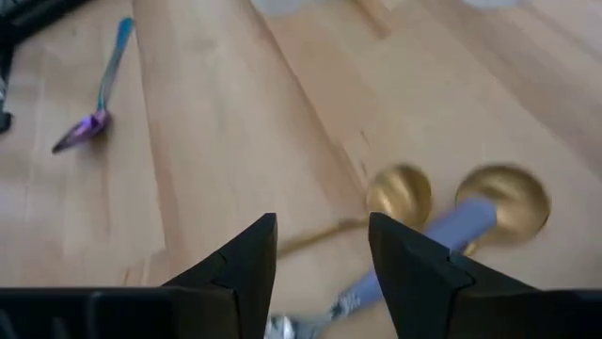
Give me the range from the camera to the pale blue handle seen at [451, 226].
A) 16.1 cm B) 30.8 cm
A
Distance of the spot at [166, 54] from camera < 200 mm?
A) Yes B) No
B
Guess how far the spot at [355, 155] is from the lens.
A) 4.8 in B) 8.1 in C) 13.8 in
B
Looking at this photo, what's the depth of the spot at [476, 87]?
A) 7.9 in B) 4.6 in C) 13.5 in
A
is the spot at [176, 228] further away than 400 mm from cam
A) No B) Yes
A
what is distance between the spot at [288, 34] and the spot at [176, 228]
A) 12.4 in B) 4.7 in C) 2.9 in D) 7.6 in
D
